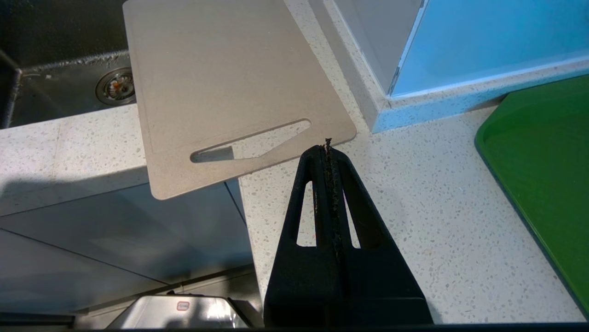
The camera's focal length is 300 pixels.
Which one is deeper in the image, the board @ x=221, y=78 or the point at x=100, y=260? point at x=100, y=260
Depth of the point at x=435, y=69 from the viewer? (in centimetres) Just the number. 31.4
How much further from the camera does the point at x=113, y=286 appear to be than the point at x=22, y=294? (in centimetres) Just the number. 15.1
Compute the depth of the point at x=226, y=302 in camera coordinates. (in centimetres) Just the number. 86.5
